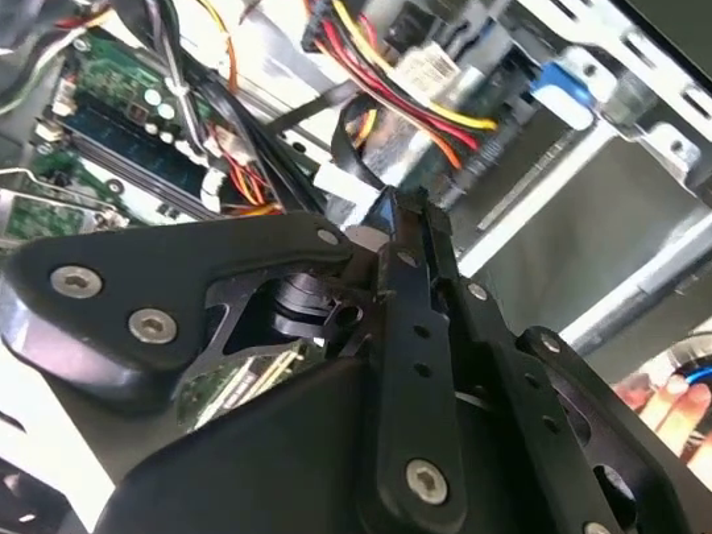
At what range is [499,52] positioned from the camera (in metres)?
0.146

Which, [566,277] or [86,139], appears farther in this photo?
[86,139]

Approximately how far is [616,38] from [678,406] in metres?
0.343

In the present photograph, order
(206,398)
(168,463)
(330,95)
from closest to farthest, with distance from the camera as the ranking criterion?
(168,463)
(330,95)
(206,398)

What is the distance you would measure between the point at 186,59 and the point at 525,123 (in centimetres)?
15.7

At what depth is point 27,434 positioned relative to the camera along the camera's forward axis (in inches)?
3.03

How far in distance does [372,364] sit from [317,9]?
0.114 meters

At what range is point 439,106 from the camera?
151 mm

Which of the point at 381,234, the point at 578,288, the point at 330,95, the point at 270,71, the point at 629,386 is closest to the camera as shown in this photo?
the point at 381,234

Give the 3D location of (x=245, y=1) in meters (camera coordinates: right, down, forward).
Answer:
(-0.058, -0.140, 0.274)

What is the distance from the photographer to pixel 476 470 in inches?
2.99

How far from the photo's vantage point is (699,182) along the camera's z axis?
14.2cm

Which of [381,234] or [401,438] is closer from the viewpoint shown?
[401,438]

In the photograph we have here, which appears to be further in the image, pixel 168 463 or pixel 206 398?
pixel 206 398

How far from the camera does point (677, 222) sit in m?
0.180

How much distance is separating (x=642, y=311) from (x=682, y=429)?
0.888 feet

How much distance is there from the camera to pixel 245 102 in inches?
12.08

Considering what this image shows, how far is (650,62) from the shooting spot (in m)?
0.121

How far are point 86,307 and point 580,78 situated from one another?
127mm

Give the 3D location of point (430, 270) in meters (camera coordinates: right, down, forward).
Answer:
(0.018, 0.001, 0.127)

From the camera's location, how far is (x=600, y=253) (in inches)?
8.40

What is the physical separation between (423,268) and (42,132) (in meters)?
0.262

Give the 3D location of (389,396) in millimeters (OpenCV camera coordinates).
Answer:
(5, 18, 74)
